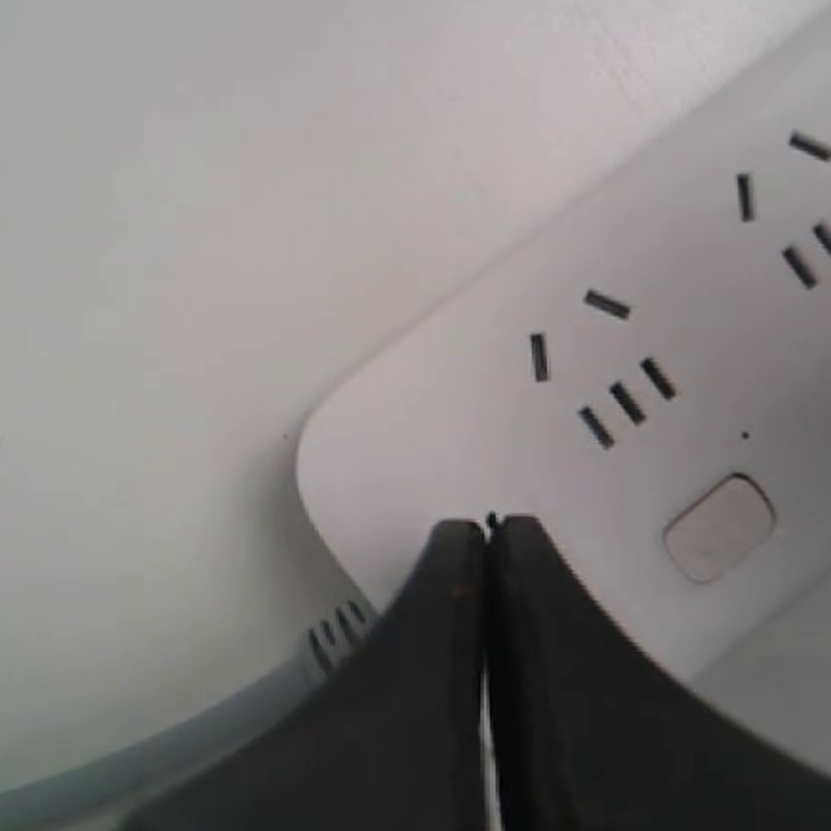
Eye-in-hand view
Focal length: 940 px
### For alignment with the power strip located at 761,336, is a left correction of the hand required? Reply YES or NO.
NO.

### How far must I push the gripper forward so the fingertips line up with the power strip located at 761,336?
43 mm.

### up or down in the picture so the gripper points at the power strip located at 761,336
Up.

